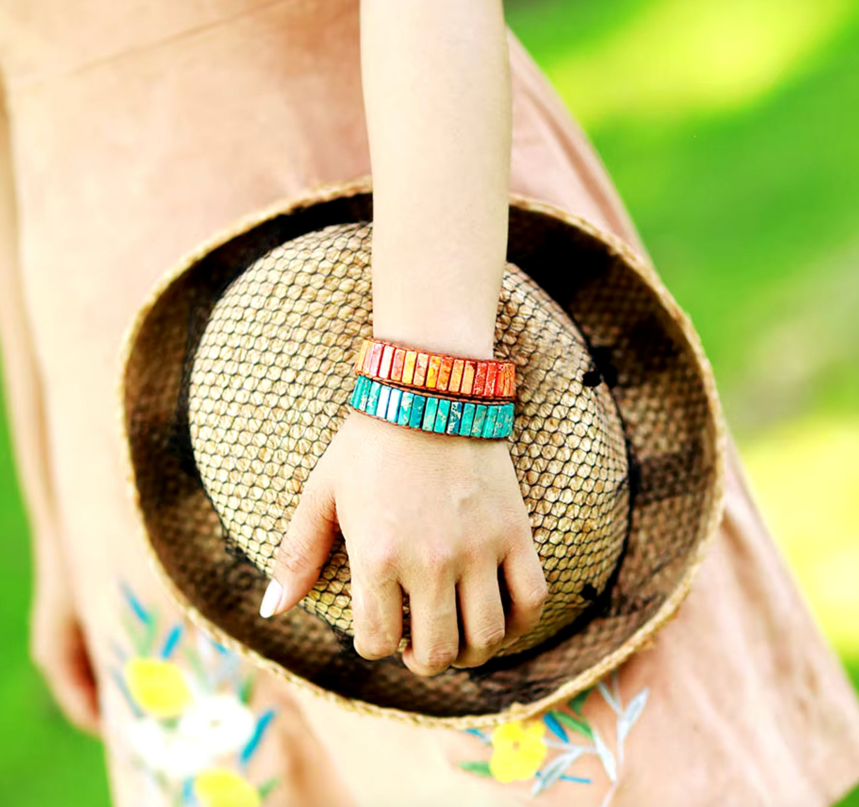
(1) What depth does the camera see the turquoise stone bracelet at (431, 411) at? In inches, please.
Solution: 21.6 in.
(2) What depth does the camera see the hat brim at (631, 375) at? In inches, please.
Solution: 27.2 in.
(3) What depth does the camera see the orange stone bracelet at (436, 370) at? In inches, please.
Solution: 21.5 in.
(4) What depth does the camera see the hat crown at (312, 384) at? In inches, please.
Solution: 23.8 in.
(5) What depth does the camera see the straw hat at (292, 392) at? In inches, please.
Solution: 23.9 in.
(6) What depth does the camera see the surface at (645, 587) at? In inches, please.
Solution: 26.1 in.
